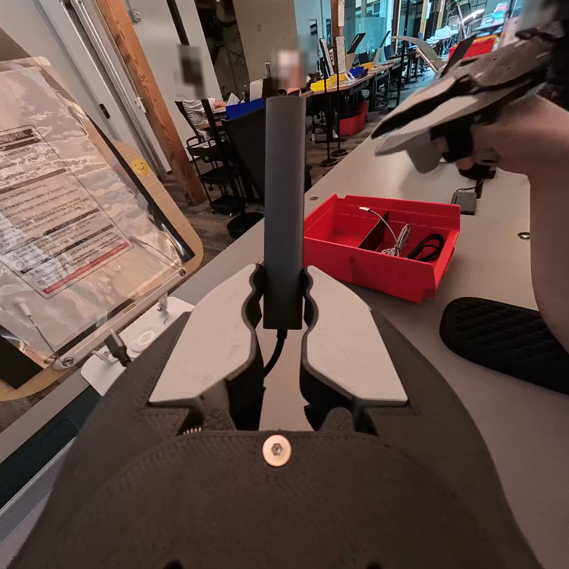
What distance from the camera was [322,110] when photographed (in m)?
4.046

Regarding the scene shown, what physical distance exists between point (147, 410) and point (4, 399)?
1.245 feet

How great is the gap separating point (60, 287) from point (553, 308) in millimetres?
638

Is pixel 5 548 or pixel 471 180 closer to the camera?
pixel 5 548

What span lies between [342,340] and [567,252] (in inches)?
14.19

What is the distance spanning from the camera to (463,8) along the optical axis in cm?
449.7

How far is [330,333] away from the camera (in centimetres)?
8.3

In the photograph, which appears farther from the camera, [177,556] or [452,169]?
[452,169]

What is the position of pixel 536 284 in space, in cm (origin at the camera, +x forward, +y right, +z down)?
(31.8, 33.6, 0.1)

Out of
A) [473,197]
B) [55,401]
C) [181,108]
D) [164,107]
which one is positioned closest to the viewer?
[55,401]

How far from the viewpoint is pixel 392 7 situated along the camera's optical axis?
4.907m

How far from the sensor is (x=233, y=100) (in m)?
2.053

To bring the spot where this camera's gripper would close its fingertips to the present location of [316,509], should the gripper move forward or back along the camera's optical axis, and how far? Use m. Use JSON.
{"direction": "back", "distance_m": 0.102}

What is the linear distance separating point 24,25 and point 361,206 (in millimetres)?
4237

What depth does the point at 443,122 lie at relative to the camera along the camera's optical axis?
0.749 ft

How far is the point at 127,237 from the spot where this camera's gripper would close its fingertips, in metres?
0.338

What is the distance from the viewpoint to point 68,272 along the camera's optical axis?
32.1 cm

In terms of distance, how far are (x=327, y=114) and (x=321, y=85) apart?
48.5 cm

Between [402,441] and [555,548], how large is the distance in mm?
342

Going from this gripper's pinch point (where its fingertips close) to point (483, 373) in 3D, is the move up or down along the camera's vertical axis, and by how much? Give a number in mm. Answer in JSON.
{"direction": "down", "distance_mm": 136}

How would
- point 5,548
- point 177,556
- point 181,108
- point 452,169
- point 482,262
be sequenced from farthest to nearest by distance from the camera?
1. point 181,108
2. point 452,169
3. point 482,262
4. point 5,548
5. point 177,556

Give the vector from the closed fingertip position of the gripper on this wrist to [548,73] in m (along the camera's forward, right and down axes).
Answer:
(0.057, 0.223, -0.169)

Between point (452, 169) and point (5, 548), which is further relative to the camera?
point (452, 169)

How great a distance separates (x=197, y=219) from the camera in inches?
107.64

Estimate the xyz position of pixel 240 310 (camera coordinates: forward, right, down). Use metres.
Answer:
(0.094, -0.017, 0.010)

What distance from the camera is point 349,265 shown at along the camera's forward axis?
0.479 meters

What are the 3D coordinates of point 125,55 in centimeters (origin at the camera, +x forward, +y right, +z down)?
(213.6, -142.5, -204.8)
